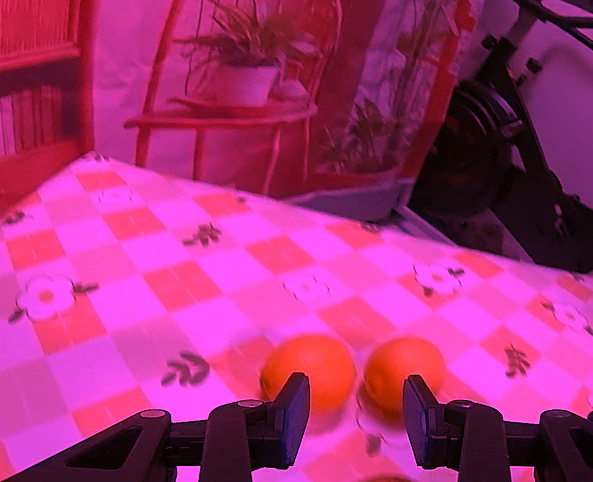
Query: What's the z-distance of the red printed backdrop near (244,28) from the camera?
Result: Roughly 77.6 centimetres from the viewpoint.
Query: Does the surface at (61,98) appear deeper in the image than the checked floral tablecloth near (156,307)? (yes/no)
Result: Yes.
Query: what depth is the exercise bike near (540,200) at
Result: The exercise bike near (540,200) sits about 118.4 centimetres away.
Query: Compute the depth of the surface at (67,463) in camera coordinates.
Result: 7.1 centimetres.
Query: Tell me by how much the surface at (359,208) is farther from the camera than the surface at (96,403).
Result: By about 106.9 centimetres.
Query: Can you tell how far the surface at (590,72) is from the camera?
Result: Close to 118.0 centimetres.
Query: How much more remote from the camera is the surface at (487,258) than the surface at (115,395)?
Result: Roughly 25.6 centimetres.
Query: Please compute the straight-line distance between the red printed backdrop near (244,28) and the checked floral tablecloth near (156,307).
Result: It's about 62.4 centimetres.
